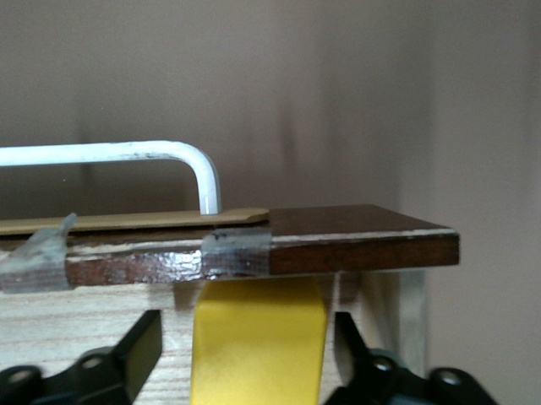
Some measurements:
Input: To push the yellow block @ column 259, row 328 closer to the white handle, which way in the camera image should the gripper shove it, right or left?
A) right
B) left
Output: B) left
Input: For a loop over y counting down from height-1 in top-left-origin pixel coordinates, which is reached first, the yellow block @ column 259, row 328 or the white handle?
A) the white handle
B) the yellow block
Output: B) the yellow block
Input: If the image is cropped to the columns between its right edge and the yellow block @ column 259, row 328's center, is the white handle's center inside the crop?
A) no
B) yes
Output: A) no
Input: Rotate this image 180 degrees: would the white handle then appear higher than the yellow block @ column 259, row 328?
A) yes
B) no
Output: B) no
